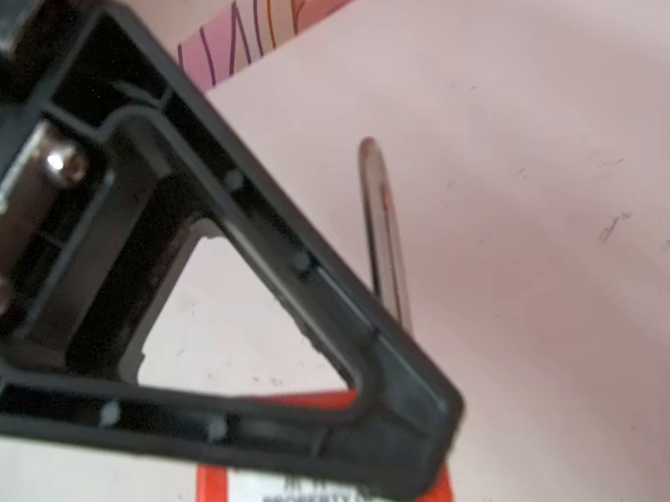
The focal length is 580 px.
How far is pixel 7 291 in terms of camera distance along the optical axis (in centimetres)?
8.0

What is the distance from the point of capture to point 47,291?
8.4 cm

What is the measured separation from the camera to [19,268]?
0.274 feet

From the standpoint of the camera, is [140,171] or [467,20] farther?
[467,20]

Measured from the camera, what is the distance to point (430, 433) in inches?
3.34

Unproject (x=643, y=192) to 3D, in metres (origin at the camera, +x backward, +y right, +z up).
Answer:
(-0.322, 0.157, 0.028)

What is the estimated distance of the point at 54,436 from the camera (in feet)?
0.26

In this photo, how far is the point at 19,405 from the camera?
0.259 feet

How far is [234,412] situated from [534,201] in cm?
28.1

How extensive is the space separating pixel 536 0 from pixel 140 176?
1.408ft

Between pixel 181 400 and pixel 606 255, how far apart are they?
10.61 inches

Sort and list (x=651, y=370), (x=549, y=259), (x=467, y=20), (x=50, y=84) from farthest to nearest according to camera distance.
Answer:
1. (x=467, y=20)
2. (x=549, y=259)
3. (x=651, y=370)
4. (x=50, y=84)

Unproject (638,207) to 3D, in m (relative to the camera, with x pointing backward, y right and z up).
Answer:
(-0.316, 0.152, 0.020)

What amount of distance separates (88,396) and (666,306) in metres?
0.27

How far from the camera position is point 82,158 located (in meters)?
0.09

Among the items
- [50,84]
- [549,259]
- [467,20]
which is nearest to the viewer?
[50,84]

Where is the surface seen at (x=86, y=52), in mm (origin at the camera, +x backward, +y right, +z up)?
(-84, -38, 28)

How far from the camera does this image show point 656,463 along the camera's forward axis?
0.790ft

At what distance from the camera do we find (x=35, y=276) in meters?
0.09

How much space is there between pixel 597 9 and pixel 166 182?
1.351ft

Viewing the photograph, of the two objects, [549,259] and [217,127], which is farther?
[549,259]
